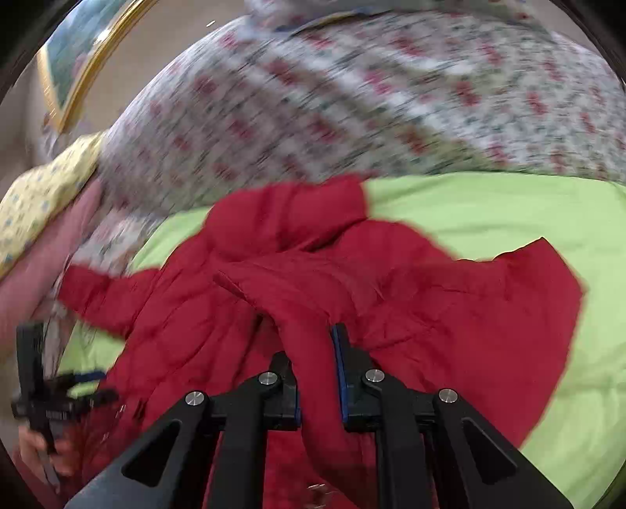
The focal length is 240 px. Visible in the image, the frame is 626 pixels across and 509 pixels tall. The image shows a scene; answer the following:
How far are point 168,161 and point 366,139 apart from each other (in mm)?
427

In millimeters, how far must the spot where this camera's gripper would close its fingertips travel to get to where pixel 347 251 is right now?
154

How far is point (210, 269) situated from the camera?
33.4 cm

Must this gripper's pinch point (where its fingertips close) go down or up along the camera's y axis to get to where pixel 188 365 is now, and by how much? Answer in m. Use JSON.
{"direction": "down", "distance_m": 0.079}

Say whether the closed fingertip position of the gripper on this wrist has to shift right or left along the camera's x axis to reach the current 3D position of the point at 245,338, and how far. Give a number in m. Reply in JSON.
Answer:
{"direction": "left", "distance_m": 0.080}

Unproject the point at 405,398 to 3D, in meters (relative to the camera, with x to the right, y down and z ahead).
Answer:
(0.027, 0.041, 0.063)

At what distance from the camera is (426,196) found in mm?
322

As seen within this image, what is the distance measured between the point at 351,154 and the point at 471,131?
0.207m

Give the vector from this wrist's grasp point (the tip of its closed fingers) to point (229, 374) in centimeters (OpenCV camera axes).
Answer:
(-9.1, 7.2, 8.9)

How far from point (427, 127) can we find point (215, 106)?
1.162ft

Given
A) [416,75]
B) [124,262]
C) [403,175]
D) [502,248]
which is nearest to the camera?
[502,248]

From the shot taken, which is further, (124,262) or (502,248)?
(124,262)

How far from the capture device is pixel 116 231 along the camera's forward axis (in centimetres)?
50.7

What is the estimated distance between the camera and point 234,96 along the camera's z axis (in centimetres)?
31.0

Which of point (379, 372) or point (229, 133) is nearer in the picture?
point (379, 372)

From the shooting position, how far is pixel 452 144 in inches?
11.53

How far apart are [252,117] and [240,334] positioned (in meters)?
0.341

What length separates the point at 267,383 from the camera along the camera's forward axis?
73mm

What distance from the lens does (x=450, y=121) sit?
275mm

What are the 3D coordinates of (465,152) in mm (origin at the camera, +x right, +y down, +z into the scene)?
(232, -180, 292)

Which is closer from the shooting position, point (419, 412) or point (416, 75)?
point (419, 412)

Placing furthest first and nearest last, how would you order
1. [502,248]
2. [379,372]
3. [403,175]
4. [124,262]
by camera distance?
[124,262], [403,175], [502,248], [379,372]

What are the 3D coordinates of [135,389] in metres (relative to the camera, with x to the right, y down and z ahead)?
(-0.247, 0.165, 0.225)

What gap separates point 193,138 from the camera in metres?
0.379

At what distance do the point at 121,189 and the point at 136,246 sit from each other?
21.6cm

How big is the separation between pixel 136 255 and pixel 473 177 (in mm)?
779

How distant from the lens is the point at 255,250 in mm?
330
